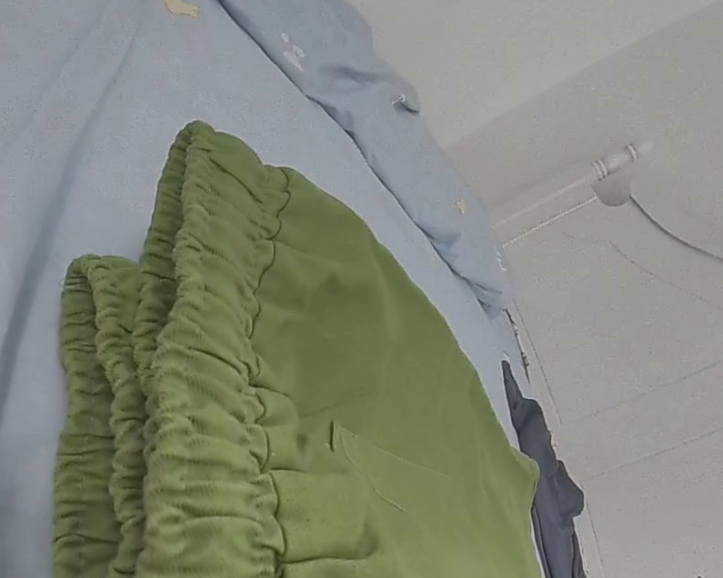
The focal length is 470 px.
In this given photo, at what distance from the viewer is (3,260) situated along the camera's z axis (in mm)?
90

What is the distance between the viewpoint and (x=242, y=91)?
31.3 cm

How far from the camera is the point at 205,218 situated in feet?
0.322

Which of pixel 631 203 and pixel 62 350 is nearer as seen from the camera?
pixel 62 350

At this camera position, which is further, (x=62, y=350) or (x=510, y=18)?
(x=510, y=18)

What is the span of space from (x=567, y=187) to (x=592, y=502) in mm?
854

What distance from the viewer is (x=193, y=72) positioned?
256 millimetres

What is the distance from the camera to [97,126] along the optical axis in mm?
150

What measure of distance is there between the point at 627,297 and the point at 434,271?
28.91 inches

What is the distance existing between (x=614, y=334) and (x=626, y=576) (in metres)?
0.527

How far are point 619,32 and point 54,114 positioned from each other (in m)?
2.001

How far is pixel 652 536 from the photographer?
812 mm

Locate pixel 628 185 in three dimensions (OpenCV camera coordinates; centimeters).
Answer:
(73.5, -29.3, 126.6)

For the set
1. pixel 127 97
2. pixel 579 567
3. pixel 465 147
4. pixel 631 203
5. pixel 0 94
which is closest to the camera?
pixel 0 94

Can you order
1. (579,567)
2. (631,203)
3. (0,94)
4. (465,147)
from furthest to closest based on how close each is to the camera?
(465,147), (631,203), (579,567), (0,94)

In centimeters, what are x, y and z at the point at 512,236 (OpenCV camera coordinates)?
(43.5, -15.5, 138.7)

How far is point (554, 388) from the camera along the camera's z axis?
1.096 metres

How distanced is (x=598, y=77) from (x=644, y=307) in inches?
37.80

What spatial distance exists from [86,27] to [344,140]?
1.193 feet

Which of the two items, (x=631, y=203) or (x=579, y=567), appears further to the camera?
(x=631, y=203)

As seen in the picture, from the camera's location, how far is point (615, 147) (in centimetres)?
140.4

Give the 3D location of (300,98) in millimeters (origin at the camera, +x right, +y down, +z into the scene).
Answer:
(-53, -188, 455)

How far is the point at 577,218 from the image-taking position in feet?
4.263
